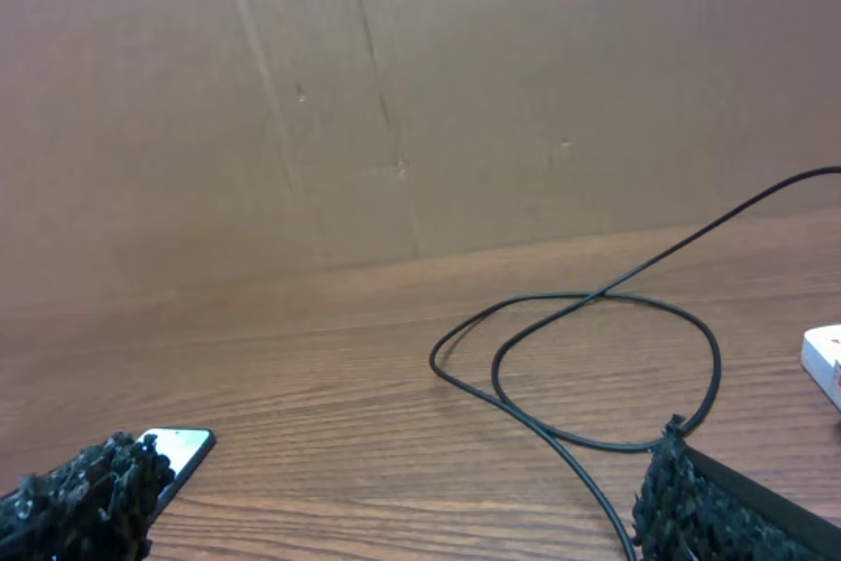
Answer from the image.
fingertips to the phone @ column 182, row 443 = 37.5 cm
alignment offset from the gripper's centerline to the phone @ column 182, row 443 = 18.2 cm left and 22.0 cm down
